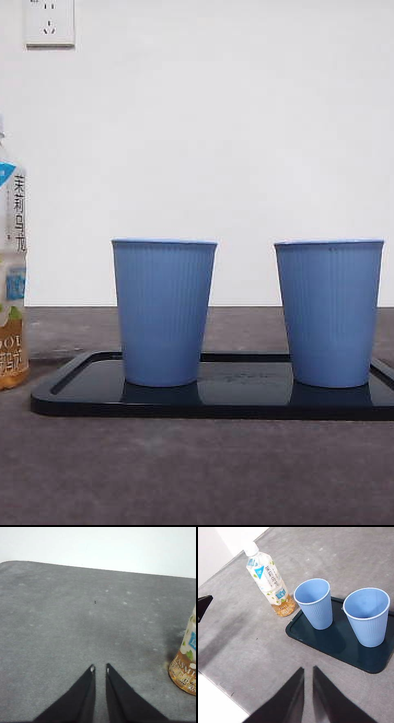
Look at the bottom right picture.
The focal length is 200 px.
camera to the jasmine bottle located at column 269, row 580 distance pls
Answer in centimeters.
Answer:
I'd say 46.4 centimeters.
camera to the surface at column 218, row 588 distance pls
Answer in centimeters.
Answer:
I'd say 80.7 centimeters.
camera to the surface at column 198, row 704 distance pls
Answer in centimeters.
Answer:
I'd say 48.6 centimeters.
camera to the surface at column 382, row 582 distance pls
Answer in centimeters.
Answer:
I'd say 51.9 centimeters.
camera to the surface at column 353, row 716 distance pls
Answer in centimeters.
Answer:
I'd say 7.0 centimeters.
